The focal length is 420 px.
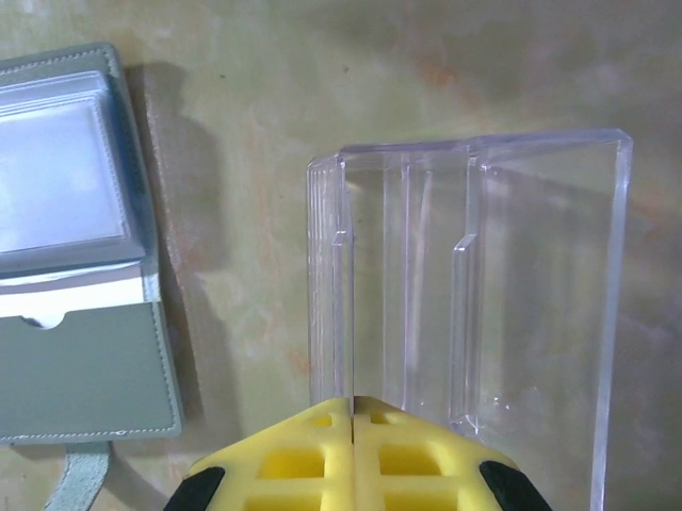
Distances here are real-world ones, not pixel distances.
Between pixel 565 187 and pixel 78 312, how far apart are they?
0.198 meters

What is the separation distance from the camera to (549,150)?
0.150m

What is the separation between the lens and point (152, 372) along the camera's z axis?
17.1 centimetres

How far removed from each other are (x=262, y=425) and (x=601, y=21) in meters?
0.201

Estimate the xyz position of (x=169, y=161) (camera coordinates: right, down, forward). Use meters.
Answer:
(-0.070, -0.038, 0.166)

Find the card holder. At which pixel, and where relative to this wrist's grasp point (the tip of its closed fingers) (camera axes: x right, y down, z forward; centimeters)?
(75, 244), offset (-10.8, -4.1, 6.9)

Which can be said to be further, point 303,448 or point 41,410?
point 41,410

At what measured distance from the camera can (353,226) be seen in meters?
0.161

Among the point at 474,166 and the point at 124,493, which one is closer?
the point at 474,166

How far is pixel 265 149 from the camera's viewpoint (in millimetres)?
161

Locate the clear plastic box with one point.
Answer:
[478, 287]

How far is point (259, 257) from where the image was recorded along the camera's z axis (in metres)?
0.167

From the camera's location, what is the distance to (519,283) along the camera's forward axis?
15.7 centimetres

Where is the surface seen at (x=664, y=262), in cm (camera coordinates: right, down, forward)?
(11.8, 0.2, 15.1)

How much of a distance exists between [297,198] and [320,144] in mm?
22

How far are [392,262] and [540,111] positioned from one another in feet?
0.252

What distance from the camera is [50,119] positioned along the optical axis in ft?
0.508

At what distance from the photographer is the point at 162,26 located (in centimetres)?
15.9
